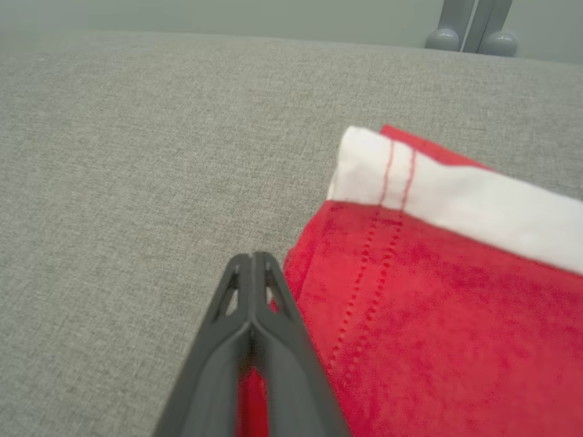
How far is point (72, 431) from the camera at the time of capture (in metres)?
0.12

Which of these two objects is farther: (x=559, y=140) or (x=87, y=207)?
(x=559, y=140)

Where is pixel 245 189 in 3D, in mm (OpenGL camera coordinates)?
(-21, 13, -178)

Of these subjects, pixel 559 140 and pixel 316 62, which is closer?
pixel 559 140

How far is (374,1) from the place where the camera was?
51.5 centimetres

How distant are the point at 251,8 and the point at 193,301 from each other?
53.2 centimetres

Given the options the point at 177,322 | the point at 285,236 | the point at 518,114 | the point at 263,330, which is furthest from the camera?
the point at 518,114

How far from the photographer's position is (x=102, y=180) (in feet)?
0.61

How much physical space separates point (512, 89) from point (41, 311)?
261mm

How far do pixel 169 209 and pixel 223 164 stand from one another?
3.6 centimetres

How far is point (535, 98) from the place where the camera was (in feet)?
0.73

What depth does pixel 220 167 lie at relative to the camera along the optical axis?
0.19m

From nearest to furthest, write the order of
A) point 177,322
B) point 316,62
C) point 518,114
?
point 177,322 < point 518,114 < point 316,62

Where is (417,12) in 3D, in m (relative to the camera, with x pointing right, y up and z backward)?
(0.155, 0.257, -0.512)

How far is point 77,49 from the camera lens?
0.949 feet

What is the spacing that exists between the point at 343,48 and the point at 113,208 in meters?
0.19

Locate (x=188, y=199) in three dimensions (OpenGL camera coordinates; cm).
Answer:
(-4.8, 0.9, -17.5)

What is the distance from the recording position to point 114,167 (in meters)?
0.19

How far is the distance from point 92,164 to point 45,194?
29 mm

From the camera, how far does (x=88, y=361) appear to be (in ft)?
0.42

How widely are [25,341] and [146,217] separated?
7.0cm

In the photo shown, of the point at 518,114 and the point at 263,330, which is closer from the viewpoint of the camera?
the point at 263,330

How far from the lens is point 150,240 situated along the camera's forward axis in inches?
6.33
